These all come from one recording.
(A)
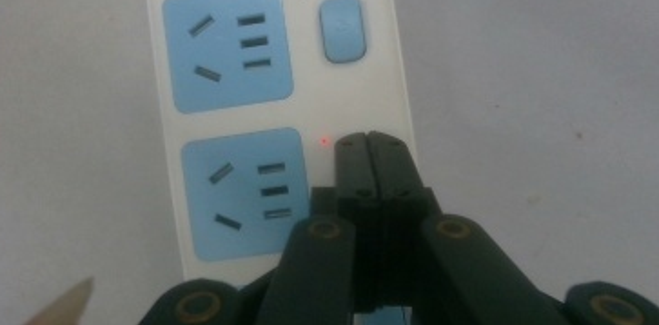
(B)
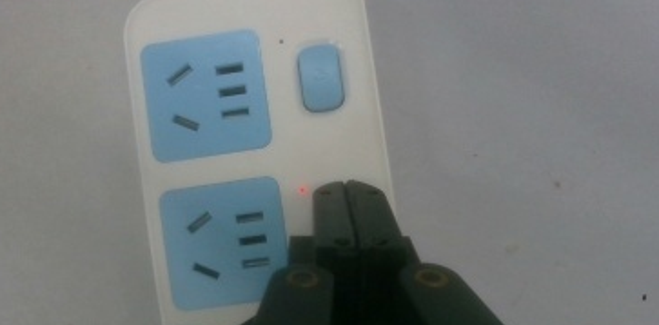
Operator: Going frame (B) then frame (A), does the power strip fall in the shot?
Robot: no
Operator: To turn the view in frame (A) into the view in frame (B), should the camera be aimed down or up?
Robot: up
